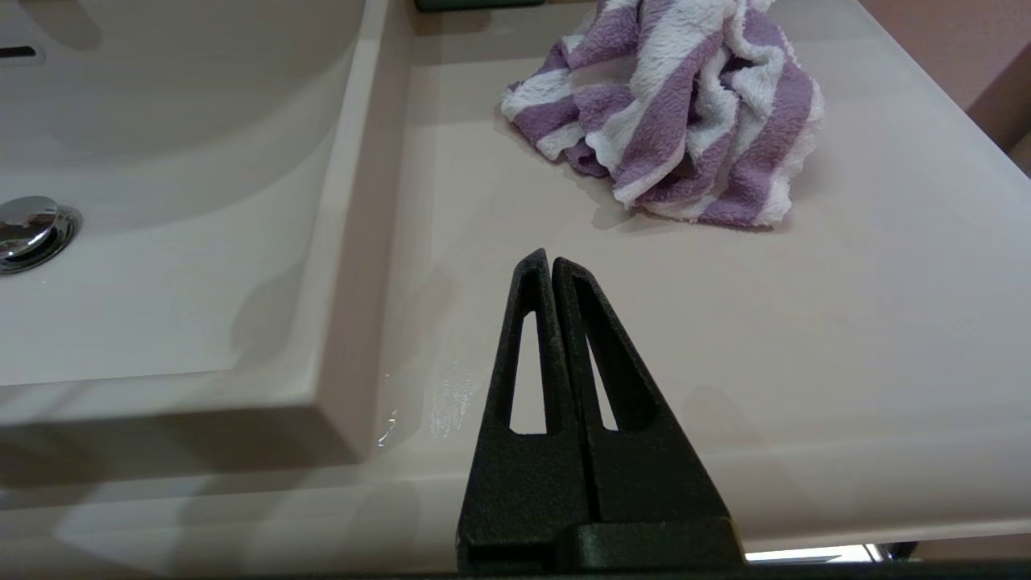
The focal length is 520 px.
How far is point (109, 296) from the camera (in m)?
0.334
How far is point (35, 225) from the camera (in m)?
0.377
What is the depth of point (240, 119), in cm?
39.6
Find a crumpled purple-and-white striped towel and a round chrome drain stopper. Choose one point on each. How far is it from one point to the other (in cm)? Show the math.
Crumpled purple-and-white striped towel: pixel (677, 122), depth ≈ 24.2 cm
Round chrome drain stopper: pixel (25, 230), depth ≈ 37.3 cm
Offset across the image ≈ 43.6 cm
Depth offset = 37.3 − 24.2 = 13.1 cm
Total distance = √(offset across the image² + depth offset²) = √(43.6² + 13.1²) = 45.5 cm
